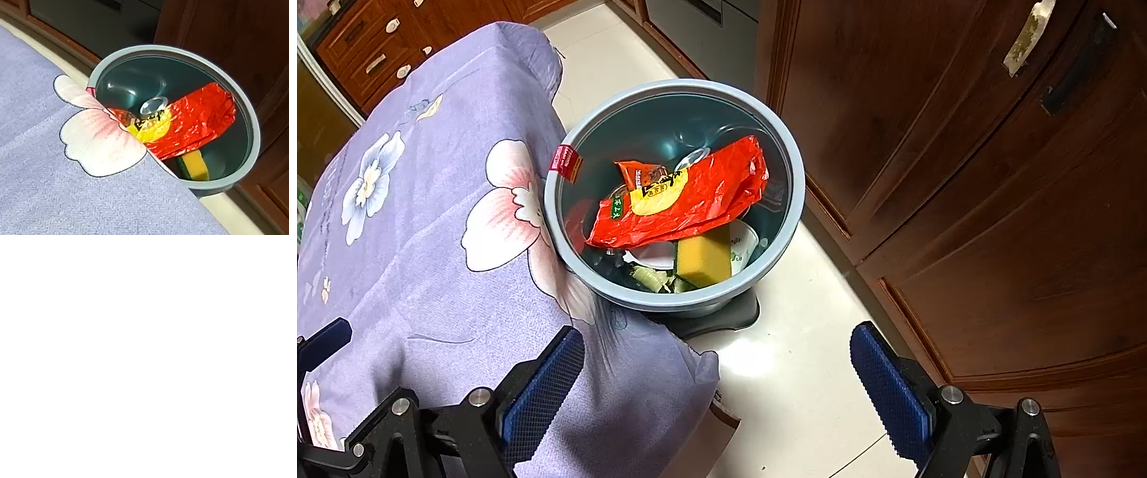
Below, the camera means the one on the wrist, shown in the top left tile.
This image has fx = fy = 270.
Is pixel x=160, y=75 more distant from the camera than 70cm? no
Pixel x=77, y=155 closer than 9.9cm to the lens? no
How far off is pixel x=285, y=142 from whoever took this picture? 54.5cm
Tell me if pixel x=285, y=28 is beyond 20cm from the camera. yes
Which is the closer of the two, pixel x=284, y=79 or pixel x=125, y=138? pixel x=125, y=138
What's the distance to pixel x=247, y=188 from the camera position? 69.1cm
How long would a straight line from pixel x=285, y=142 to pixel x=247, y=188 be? 20.4cm
